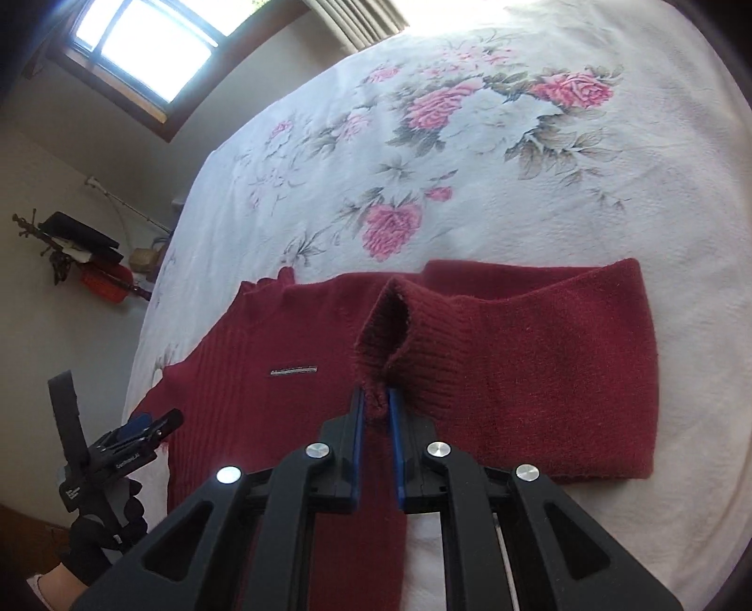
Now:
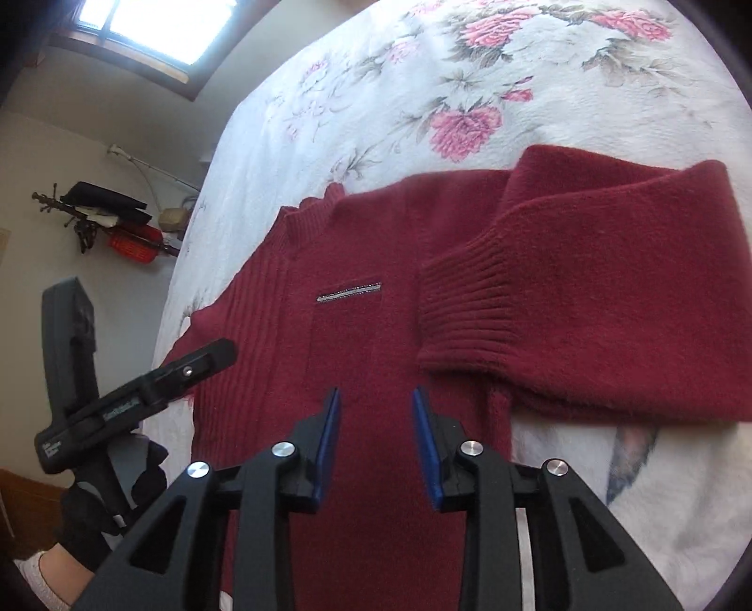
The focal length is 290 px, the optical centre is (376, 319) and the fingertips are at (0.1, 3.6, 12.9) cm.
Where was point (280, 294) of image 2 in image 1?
[241, 363]
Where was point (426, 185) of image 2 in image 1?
[354, 284]
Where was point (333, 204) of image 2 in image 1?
[283, 290]
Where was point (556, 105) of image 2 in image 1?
[469, 206]
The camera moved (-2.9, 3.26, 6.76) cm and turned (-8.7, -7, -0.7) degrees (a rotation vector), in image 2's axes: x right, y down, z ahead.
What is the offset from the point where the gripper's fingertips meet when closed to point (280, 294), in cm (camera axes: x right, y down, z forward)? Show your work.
In image 1: (241, 363)
Lens distortion: too large to triangulate
Depth: about 33.8 cm
Right of the camera: about -11.7 cm
Down from the camera: about -3.1 cm
Offset = (right, down, depth) - fingertips = (-11.7, -3.1, 33.8) - (0.1, 3.6, 12.9) = (-11.8, -6.7, 20.9) cm
Between the fingers? no
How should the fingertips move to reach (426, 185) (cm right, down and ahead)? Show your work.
In image 1: (354, 284)
Lens distortion: too large to triangulate
Depth: about 22.3 cm
Right of the camera: about 4.3 cm
Down from the camera: about -11.3 cm
Offset = (right, down, depth) - fingertips = (4.3, -11.3, 22.3) - (0.1, 3.6, 12.9) = (4.2, -14.9, 9.4) cm
Between the fingers? no
